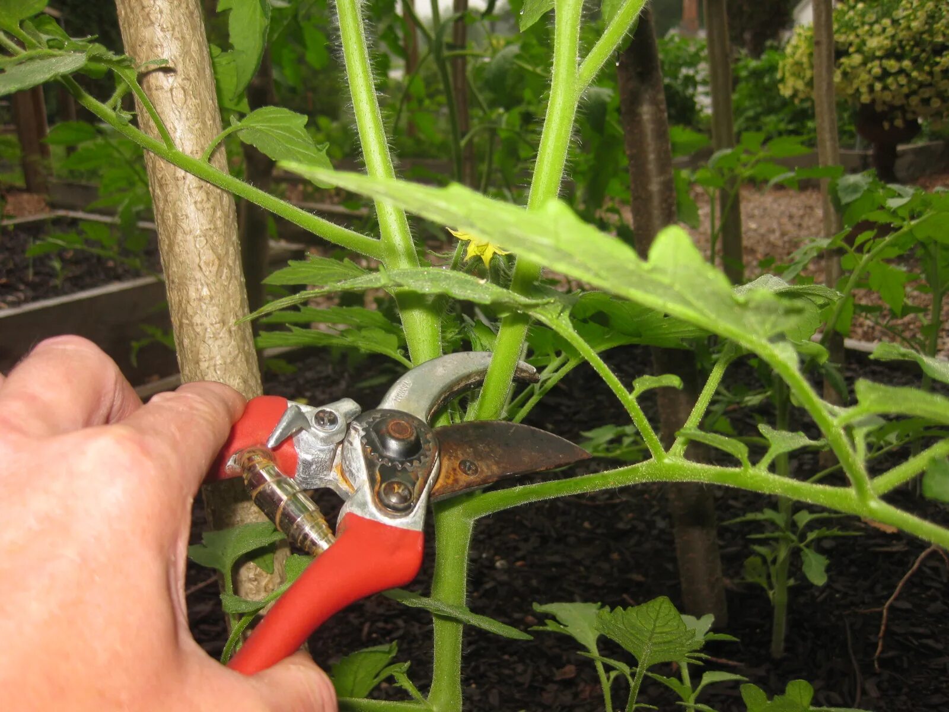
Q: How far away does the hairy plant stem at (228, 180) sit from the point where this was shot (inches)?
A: 19.6 inches
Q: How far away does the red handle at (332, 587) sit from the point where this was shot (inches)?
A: 18.0 inches
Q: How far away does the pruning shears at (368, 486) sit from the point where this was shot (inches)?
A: 18.8 inches
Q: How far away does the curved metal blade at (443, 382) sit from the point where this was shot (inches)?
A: 19.8 inches
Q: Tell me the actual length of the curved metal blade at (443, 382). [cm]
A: 6.7 centimetres
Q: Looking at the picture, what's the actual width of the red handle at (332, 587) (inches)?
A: 0.8 inches
